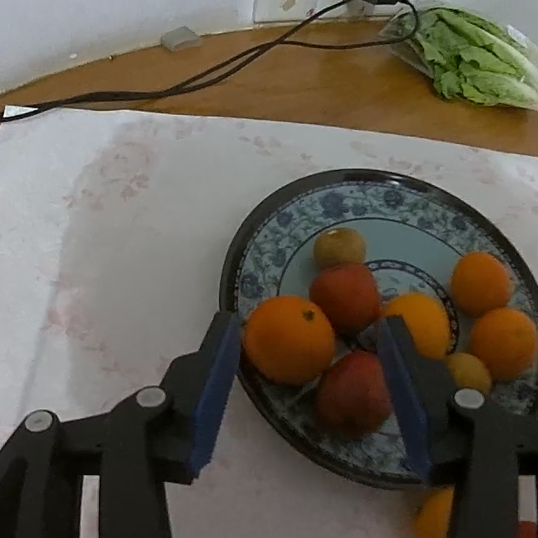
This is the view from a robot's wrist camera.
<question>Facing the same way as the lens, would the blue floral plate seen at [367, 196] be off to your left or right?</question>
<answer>Right</answer>
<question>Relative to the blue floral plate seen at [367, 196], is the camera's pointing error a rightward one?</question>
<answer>No</answer>
